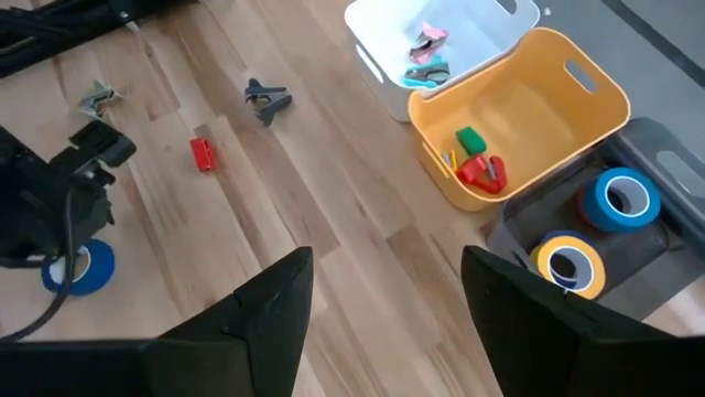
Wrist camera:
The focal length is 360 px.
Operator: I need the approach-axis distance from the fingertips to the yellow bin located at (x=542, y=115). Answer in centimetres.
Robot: 35.2
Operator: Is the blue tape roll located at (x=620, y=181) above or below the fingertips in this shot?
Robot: above
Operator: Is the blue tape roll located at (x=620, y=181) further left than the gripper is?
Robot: nope
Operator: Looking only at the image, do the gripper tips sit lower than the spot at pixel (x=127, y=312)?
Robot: nope
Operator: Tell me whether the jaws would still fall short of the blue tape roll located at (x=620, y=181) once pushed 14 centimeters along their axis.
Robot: yep
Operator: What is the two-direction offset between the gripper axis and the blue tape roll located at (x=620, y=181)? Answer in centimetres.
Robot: 25.5 to the right, 5.5 down
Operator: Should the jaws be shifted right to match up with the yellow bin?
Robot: yep
